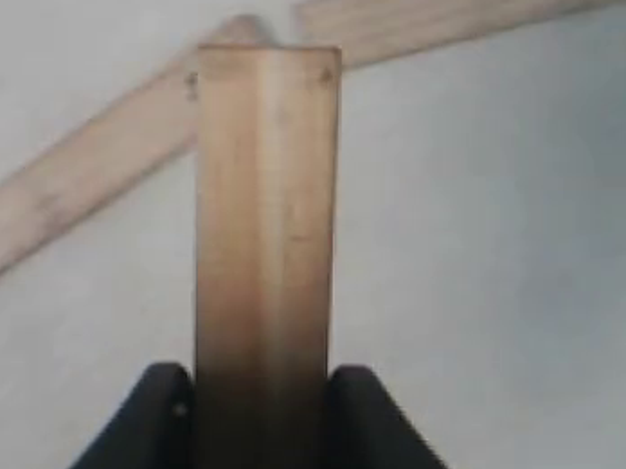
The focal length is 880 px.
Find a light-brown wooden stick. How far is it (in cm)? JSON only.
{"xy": [268, 99], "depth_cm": 10.1}
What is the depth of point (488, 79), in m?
0.218
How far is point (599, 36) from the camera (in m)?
0.219
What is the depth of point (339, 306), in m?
0.222
